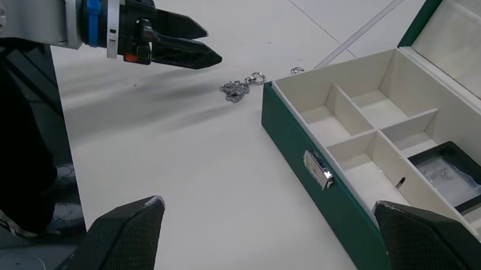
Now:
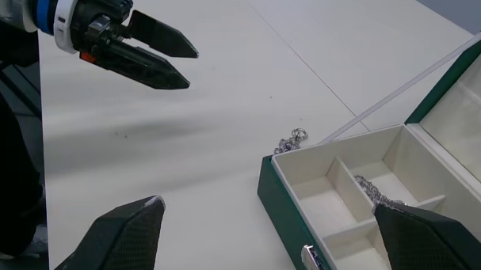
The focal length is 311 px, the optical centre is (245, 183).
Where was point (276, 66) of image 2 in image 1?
[273, 15]
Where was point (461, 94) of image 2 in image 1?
[450, 9]
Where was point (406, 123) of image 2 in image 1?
[398, 47]
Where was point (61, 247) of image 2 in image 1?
[87, 178]
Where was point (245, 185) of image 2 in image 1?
[249, 118]
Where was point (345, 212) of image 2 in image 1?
[345, 134]
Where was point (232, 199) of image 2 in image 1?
[239, 130]
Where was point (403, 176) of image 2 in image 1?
[399, 100]
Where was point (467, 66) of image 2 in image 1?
out of view
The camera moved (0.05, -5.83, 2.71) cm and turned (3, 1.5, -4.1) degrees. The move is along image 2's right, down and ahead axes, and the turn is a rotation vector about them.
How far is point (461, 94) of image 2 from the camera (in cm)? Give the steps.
Match in image 1: (450, 9)
Lens distortion: small
Corrected for the turn = (450, 9) rotated by (-3, -1.5, 4.1) degrees = (444, 46)
Shift in y = 46 − 94 = -48 px
Pixels from centre = 46 − 183 = -137 px
Depth = (focal length × move down − pixels from centre × move ahead) / shift = (311 × (-5.83) − (-137) × 2.71) / (-48) = (-1813.13 − (-371.27)) / (-48) = -1441.86 / (-48) = 30.0 cm
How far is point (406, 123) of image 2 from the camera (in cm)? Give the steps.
Match in image 1: (398, 47)
Lens distortion: small
Corrected for the turn = (398, 47) rotated by (-3, -1.5, 4.1) degrees = (393, 78)
Shift in y = 78 − 123 = -45 px
Pixels from centre = 78 − 183 = -105 px
Depth = (focal length × move down − pixels from centre × move ahead) / shift = (311 × (-5.83) − (-105) × 2.71) / (-45) = (-1813.13 − (-284.55)) / (-45) = -1528.58 / (-45) = 34.0 cm
